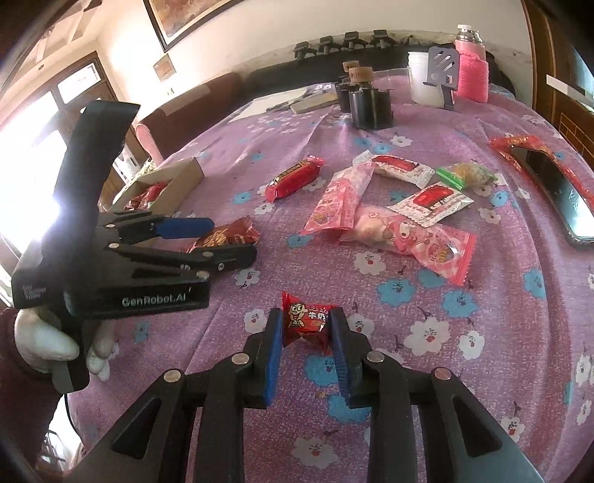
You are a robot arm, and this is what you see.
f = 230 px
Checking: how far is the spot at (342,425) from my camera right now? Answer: 8.9 centimeters.
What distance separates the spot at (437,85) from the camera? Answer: 24.5 centimeters.
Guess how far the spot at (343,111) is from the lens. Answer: 35.1 centimeters.
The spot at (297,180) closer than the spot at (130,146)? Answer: Yes.
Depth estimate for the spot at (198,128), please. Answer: 128.8 centimeters.
